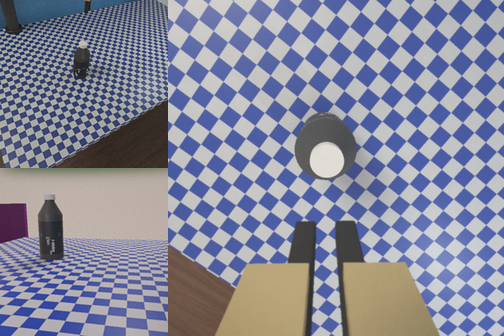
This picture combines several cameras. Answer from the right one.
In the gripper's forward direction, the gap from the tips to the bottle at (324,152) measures 4.8 in.
